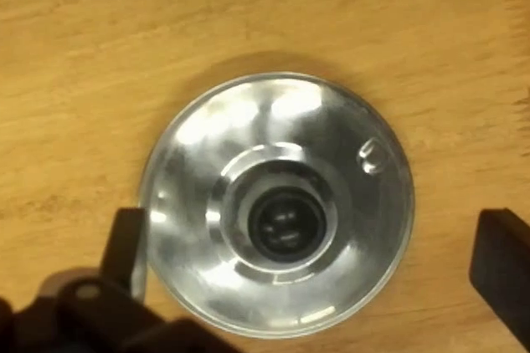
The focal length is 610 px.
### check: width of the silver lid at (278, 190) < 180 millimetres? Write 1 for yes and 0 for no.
1

